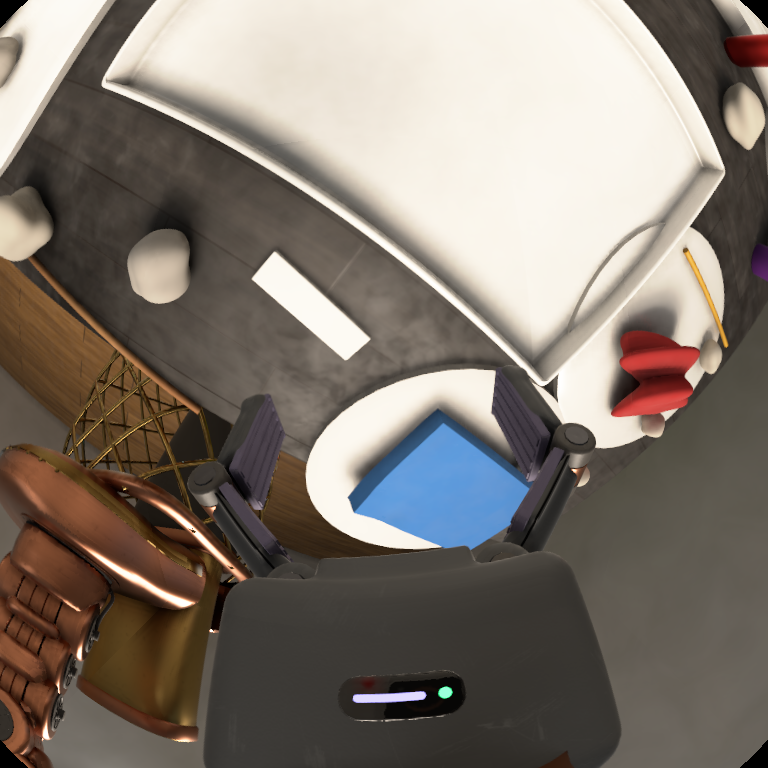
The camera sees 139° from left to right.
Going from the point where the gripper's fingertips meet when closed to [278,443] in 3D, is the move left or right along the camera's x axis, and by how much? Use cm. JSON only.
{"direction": "left", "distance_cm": 4.7}

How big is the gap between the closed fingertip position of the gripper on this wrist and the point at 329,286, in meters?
0.216

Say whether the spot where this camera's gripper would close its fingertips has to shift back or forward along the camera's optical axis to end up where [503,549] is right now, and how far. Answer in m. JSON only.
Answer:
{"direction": "back", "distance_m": 0.074}

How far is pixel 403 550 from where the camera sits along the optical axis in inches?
82.07

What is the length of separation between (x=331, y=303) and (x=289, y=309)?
4.6cm

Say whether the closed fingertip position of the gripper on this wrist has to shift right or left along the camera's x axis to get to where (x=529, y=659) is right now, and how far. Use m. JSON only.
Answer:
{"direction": "right", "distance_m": 0.022}

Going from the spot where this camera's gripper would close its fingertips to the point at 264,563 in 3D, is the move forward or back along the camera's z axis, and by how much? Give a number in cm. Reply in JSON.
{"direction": "back", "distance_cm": 6.6}

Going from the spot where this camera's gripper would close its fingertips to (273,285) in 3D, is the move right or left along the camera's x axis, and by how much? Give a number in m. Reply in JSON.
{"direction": "left", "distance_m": 0.114}

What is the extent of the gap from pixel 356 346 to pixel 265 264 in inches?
5.22

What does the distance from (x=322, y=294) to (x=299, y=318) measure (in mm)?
37

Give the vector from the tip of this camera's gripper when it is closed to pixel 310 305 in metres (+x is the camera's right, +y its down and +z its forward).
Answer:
(-0.077, -0.090, 0.180)

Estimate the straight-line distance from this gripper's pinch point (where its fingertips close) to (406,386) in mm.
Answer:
235

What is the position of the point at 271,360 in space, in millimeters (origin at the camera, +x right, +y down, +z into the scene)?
(-134, -28, 359)

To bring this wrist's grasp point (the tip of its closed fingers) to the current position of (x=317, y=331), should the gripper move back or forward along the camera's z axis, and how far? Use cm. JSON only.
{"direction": "forward", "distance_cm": 19.7}

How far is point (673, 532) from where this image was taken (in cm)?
91.0

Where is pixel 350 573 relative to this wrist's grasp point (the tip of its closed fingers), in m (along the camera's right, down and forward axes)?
(-0.007, 0.029, -0.082)

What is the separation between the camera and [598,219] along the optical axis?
0.876 ft

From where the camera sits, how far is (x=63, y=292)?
263mm

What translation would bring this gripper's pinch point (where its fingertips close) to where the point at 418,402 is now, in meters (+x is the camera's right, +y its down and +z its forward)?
(0.041, 0.014, 0.245)

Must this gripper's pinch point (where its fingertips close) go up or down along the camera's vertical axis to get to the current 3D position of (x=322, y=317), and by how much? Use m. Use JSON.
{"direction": "up", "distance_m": 0.078}
